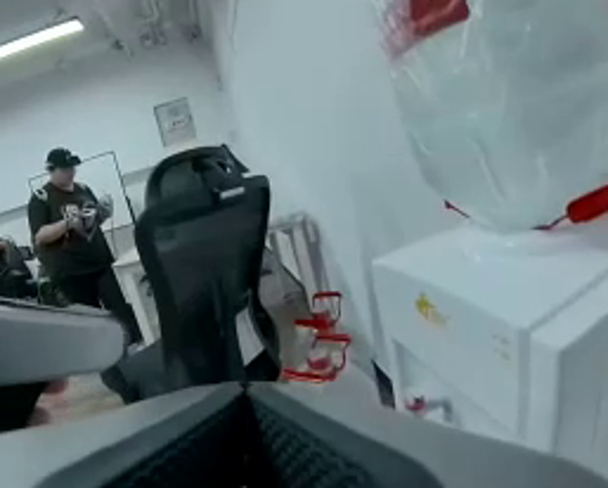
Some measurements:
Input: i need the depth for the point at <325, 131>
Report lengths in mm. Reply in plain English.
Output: From the lens, the point at <325, 131> is about 1242 millimetres away.
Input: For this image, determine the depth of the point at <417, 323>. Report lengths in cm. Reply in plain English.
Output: The distance from the camera to the point at <417, 323> is 37.8 centimetres.
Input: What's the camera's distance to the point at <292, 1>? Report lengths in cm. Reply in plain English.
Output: The estimated depth of the point at <292, 1> from the camera is 109.6 centimetres.
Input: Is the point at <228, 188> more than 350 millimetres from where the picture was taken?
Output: Yes
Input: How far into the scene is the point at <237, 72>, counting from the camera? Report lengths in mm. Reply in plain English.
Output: The point at <237, 72> appears at a camera distance of 2444 millimetres.
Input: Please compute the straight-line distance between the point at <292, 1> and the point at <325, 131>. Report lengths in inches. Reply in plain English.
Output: Straight-line distance, the point at <292, 1> to the point at <325, 131>: 19.3 inches.
